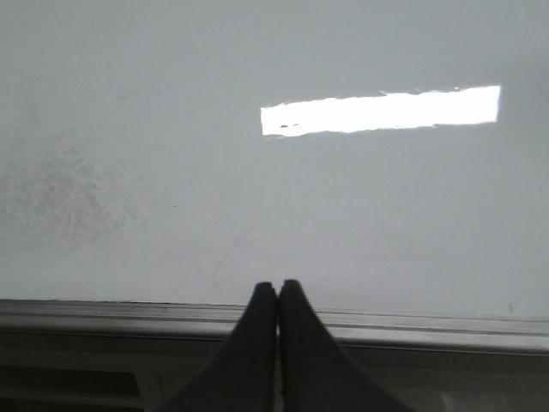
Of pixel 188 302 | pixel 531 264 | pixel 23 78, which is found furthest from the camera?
pixel 23 78

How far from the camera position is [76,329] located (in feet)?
0.947

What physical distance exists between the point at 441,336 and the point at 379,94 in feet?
0.544

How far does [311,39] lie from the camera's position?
12.82 inches

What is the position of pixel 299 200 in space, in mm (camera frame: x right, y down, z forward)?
(15, 2, 291)

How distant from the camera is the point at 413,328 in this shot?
0.826ft

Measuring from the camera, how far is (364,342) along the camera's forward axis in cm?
25.3

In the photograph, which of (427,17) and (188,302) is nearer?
(188,302)

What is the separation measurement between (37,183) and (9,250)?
0.055m

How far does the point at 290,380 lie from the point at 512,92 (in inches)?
11.13

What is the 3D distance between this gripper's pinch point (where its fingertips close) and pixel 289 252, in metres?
0.165

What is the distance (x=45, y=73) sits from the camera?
362 mm

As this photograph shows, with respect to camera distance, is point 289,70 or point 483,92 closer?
point 483,92

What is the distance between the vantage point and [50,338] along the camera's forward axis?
0.302 meters

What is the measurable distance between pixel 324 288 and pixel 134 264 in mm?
136

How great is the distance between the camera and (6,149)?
1.146ft

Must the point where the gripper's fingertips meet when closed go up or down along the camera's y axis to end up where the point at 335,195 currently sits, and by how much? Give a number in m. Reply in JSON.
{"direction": "up", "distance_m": 0.033}

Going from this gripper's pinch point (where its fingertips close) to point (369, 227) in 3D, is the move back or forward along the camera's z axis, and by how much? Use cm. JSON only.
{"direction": "forward", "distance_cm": 15.9}

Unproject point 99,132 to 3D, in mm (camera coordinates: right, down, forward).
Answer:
(-142, -51, 338)

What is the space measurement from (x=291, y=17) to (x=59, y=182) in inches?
8.79

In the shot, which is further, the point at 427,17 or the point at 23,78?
the point at 23,78

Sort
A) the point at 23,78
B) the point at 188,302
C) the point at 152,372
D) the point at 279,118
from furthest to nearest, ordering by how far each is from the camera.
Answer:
the point at 23,78
the point at 152,372
the point at 279,118
the point at 188,302

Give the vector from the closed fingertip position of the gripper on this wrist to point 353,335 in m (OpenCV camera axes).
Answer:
(0.045, 0.052, 0.138)

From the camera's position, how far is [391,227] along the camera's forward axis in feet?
0.899

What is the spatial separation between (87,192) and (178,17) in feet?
0.532

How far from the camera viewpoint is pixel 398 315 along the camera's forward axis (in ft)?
0.850

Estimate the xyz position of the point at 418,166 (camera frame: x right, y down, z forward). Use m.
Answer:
(0.094, -0.020, 0.282)
